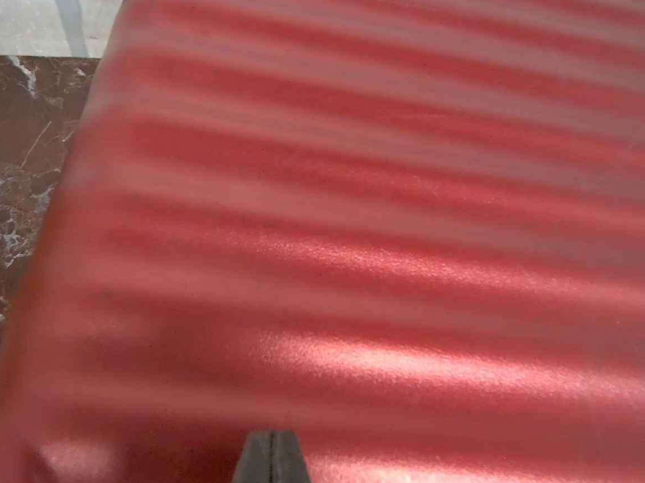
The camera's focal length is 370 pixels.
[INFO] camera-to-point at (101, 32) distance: 41.1 cm
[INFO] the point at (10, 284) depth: 29.8 cm
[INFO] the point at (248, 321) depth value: 12.4 cm
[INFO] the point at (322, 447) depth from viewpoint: 11.8 cm
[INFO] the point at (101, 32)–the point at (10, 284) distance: 29.0 cm
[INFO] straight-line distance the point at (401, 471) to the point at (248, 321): 6.4 cm
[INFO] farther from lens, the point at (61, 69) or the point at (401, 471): the point at (61, 69)
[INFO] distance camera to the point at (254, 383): 11.9 cm
